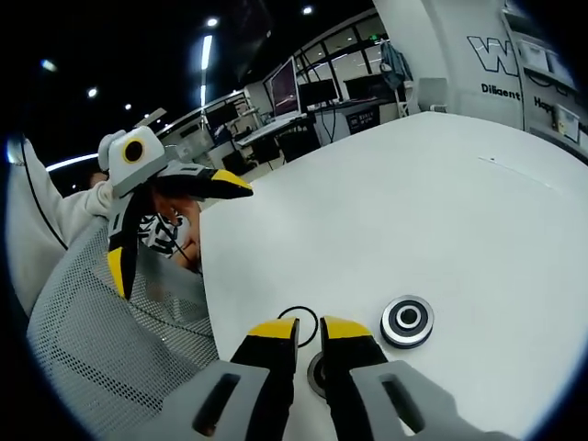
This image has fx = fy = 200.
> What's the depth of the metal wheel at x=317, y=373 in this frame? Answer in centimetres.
10.6 centimetres
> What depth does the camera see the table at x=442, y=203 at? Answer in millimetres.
220 millimetres
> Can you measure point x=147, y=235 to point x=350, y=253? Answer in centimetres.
66.3 centimetres
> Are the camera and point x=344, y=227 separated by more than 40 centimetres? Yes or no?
no
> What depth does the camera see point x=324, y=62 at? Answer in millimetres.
3159 millimetres
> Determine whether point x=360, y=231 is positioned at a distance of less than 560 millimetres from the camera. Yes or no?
yes
